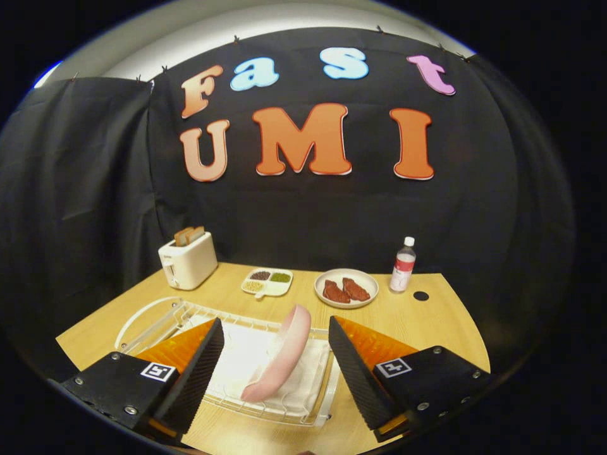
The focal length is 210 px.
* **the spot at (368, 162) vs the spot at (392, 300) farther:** The spot at (368, 162)
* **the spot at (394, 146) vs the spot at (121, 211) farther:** The spot at (121, 211)
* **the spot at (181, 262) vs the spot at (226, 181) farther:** The spot at (226, 181)
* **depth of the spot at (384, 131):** 23.2 inches
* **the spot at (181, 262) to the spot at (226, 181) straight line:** 16.7 inches
